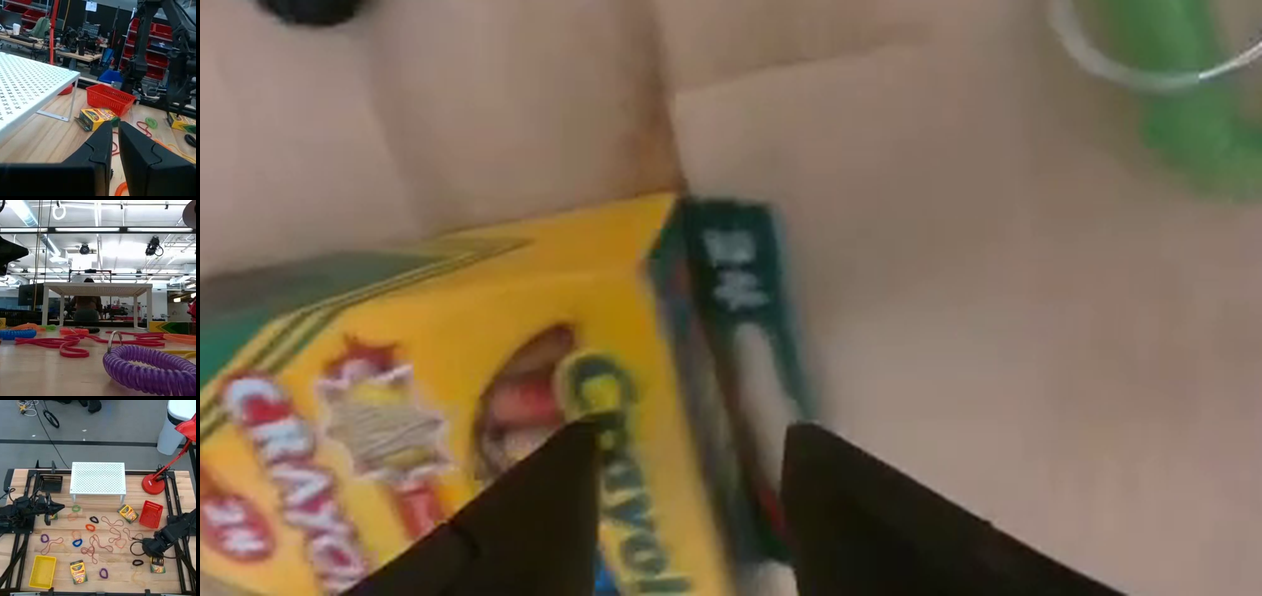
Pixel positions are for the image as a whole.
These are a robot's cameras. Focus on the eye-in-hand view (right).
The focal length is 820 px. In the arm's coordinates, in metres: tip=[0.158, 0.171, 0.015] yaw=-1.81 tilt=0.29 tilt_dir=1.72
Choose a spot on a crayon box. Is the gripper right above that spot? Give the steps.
Crayon box: at (448, 423)
Going straight down, the gripper lands at: (708, 448)
Offset right in the image ≈ -0.036 m
Offset up in the image ≈ -0.001 m
Image right, in the arm's axes = (cos(yaw), sin(yaw)) = (cos(-1.81), sin(-1.81)) = (-0.237, -0.972)
Image up, in the arm's axes = (-sin(yaw), cos(yaw)) = (0.972, -0.237)
Move = offset right × image right + offset up × image up = -0.036 × (-0.237, -0.972) + (-0.001) × (0.972, -0.237) = (0.008, 0.035) m
Target = tip + move = (0.158, 0.171) + (0.008, 0.035) = (0.166, 0.206) m
Distance to move = √(0.008² + 0.035²) = 0.036 m
Lined up (within 0.02 m)? 0.036 ≥ 0.02, so no
